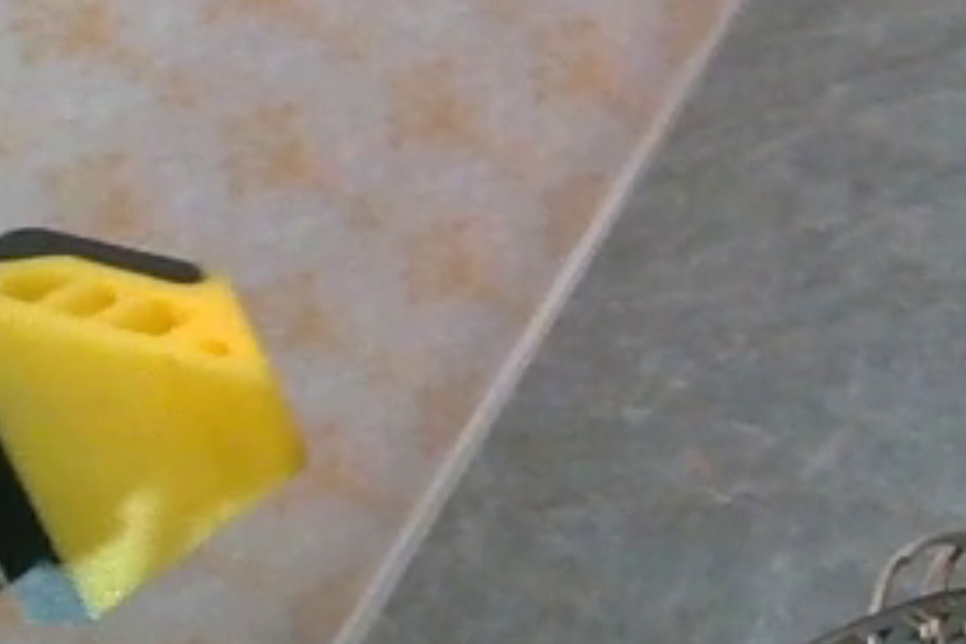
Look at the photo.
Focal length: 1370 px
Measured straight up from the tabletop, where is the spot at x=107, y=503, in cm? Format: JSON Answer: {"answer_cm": 30}
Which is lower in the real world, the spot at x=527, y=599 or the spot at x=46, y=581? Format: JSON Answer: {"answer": "spot at x=527, y=599"}
